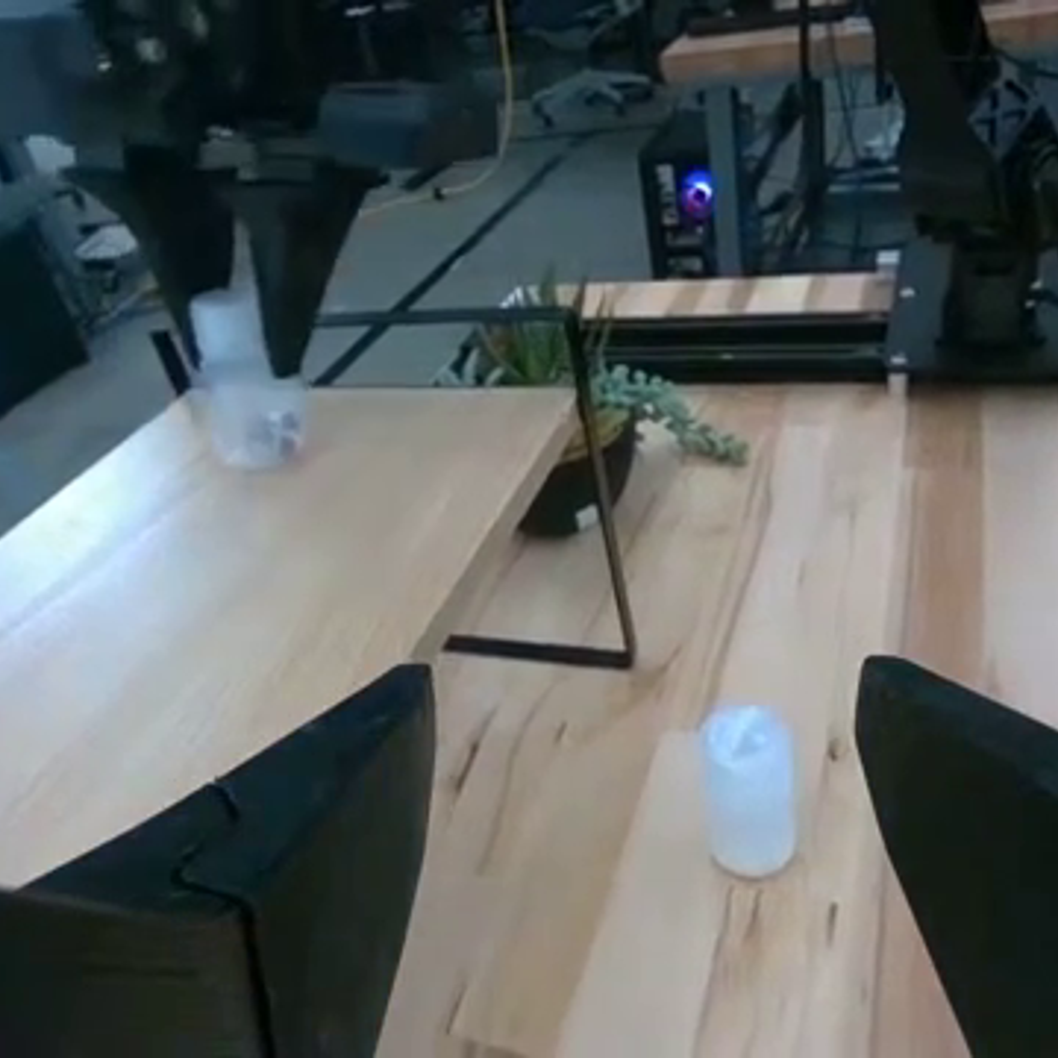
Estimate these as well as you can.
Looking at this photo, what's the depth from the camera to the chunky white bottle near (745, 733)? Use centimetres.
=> Around 33.5 centimeters.
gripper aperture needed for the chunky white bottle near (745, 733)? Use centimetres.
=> About 3.2 centimeters.
